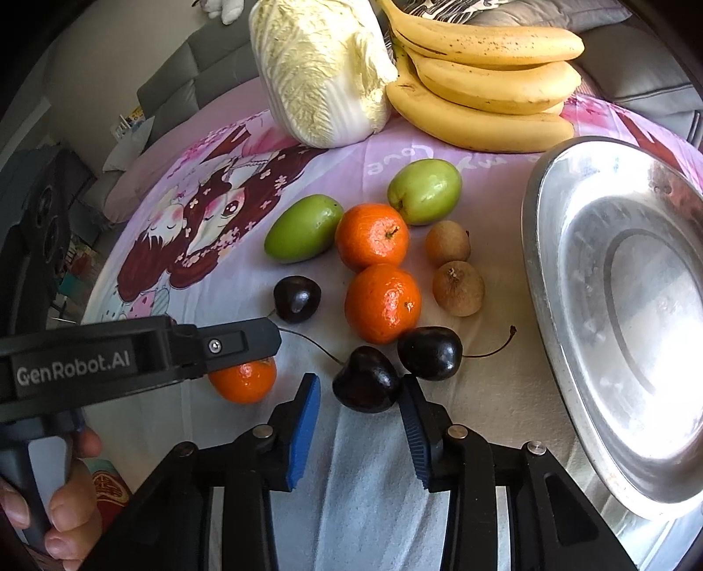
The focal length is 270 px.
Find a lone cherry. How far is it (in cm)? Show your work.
Pixel: (297, 299)
Opposite edges: (297, 275), (297, 323)
Size in pixels = 323 - 275 = 48 px
Real size ≈ 2.6 cm
Distance from the camera = focal length * real size / size in pixels = 270 * 2.6 / 48 = 14.6 cm
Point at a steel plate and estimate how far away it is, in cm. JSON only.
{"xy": [545, 246], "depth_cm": 10.1}
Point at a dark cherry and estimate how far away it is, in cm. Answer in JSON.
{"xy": [366, 379], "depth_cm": 10.7}
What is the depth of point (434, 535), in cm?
8.2
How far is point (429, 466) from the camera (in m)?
0.07
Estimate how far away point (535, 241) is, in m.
0.09
